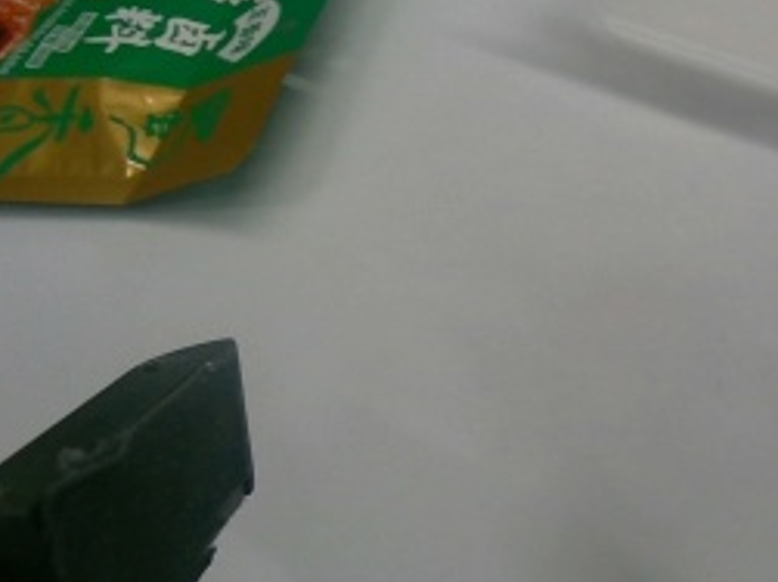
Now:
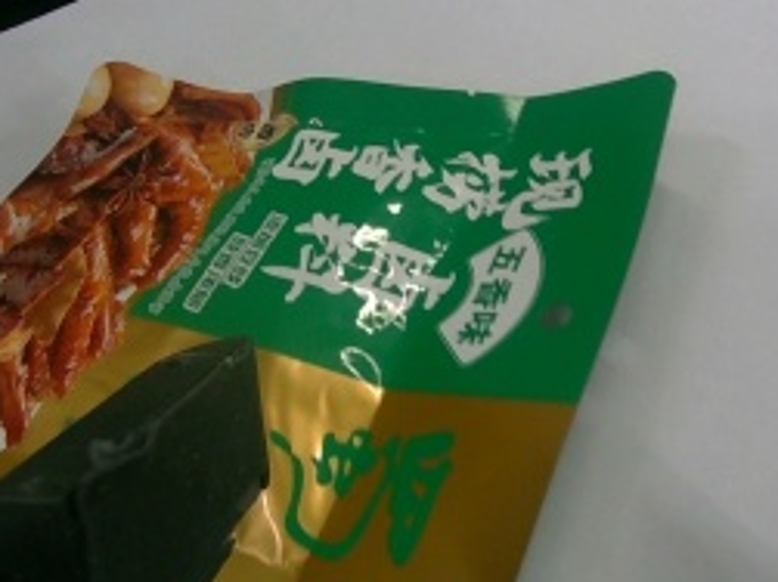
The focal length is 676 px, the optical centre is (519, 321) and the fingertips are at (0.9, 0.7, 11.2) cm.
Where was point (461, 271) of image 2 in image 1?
[229, 28]
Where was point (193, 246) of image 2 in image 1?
[24, 37]
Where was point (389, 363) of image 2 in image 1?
[185, 77]
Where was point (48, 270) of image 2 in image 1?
out of view
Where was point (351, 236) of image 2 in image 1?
[149, 16]
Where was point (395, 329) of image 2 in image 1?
[187, 58]
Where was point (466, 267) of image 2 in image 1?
[232, 25]
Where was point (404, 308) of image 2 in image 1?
[193, 51]
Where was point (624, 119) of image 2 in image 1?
out of view
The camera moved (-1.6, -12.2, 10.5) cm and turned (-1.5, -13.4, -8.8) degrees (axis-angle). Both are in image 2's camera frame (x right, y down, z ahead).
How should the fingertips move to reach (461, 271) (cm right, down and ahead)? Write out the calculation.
Same point in image 1: (229, 28)
Lens distortion: small
Corrected for the turn = (229, 28) rotated by (1.5, 13.4, 8.8) degrees = (445, -2)
Shift in y = -2 - 271 = -273 px
Pixels from centre = -2 - 321 = -323 px
Depth = (focal length × move down - pixels from centre × move ahead) / shift = (676 × (-12.2) - (-323) × 10.5) / (-273) = (-8247.2 - (-3391.5)) / (-273) = -4855.7 / (-273) = 17.8 cm
Right of the camera = (x - centre x) × depth / focal length = (461 - 519) × 17.8 / 676 = -1.5 cm
Down from the camera = (y - centre y) × depth / focal length = (271 - 321) × 17.8 / 676 = -1.3 cm
Offset = (right, down, depth) - fingertips = (-1.5, -1.3, 17.8) - (0.9, 0.7, 11.2) = (-2.4, -2.0, 6.6) cm
Between the fingers? no
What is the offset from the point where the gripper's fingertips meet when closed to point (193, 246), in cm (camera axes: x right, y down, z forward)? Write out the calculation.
Same point in image 1: (24, 37)
Lens distortion: small
Corrected for the turn = (24, 37) rotated by (1.5, 13.4, 8.8) degrees = (273, -2)
Shift in y = -2 - 246 = -248 px
Pixels from centre = -2 - 321 = -323 px
Depth = (focal length × move down - pixels from centre × move ahead) / shift = (676 × (-12.2) - (-323) × 10.5) / (-248) = (-8247.2 - (-3391.5)) / (-248) = -4855.7 / (-248) = 19.6 cm
Right of the camera = (x - centre x) × depth / focal length = (193 - 519) × 19.6 / 676 = -9.5 cm
Down from the camera = (y - centre y) × depth / focal length = (246 - 321) × 19.6 / 676 = -2.2 cm
Offset = (right, down, depth) - fingertips = (-9.5, -2.2, 19.6) - (0.9, 0.7, 11.2) = (-10.4, -2.9, 8.4) cm
Between the fingers? no
